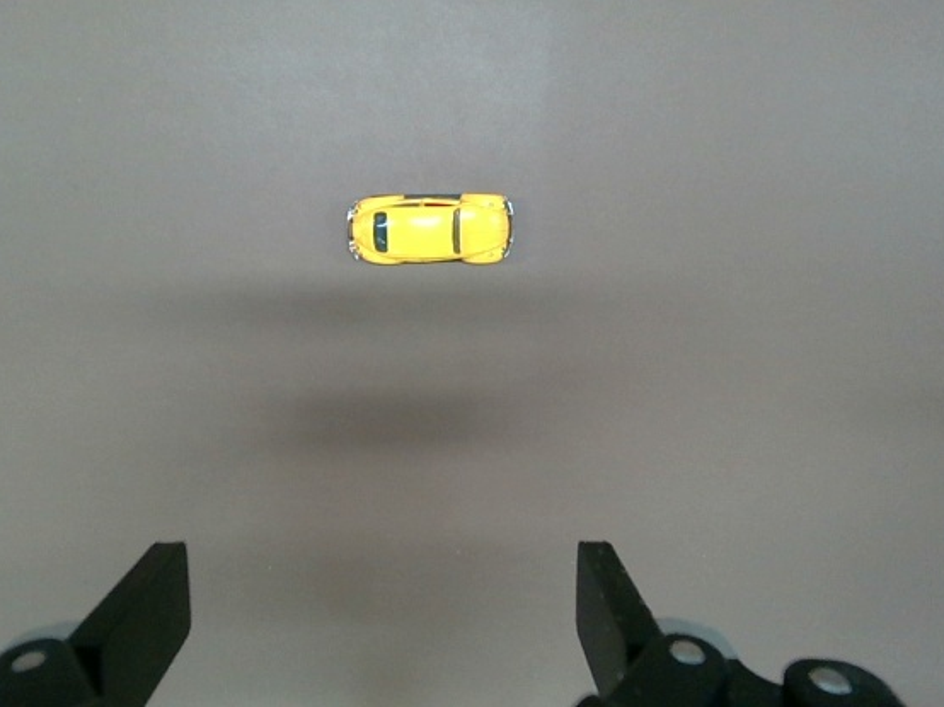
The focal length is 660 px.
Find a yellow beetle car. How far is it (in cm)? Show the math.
Position in the image: (404, 229)
Endpoints: (346, 228), (512, 228)
Size in the image = 512 - 346 = 166 px
Actual size ≈ 10.8 cm
Depth = focal length * actual size / size in the image = 660 * 10.8 / 166 = 42.9 cm
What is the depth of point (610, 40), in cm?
43.8
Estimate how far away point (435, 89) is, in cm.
44.0
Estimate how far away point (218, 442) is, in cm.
48.0
